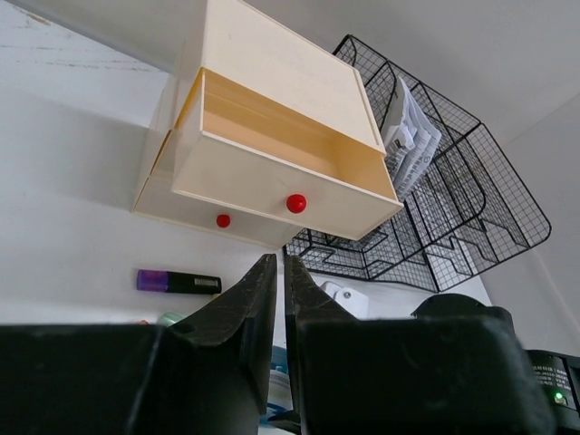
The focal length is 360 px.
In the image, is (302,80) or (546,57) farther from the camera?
(546,57)

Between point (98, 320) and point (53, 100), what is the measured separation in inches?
12.47

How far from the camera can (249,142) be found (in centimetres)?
38.1

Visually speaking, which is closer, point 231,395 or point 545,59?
point 231,395

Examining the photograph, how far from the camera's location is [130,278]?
41.5cm

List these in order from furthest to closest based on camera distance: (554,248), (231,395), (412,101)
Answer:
(554,248)
(412,101)
(231,395)

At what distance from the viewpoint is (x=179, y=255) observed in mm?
469

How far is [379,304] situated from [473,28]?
55.5cm

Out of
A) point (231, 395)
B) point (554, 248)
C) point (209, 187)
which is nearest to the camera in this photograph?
point (231, 395)

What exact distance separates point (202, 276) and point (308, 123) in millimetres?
236

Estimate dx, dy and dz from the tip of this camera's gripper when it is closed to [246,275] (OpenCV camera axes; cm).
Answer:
(-0.9, 0.1, -3.4)

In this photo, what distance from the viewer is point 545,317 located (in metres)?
0.784

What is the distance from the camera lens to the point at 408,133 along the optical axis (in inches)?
19.14

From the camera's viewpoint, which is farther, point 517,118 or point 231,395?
point 517,118

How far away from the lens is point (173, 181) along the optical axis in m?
0.301

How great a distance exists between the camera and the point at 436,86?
0.772 m

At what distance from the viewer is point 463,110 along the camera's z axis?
2.731ft

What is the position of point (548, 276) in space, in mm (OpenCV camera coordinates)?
(583, 123, 798)

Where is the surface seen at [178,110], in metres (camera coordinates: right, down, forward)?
(-0.111, -0.110, 0.344)

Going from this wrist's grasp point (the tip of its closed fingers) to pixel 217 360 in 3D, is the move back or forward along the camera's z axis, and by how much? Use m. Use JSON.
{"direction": "back", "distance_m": 0.097}

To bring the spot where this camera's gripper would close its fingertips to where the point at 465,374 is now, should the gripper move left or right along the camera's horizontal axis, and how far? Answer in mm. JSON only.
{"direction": "right", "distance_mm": 21}

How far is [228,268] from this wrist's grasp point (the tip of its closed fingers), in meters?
0.364

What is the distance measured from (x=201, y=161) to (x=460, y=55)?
667mm

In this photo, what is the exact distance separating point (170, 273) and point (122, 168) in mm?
171

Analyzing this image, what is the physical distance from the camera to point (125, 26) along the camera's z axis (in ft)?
1.974

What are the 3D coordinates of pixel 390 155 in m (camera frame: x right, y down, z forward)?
(0.135, -0.093, 0.490)

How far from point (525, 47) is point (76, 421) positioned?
923mm
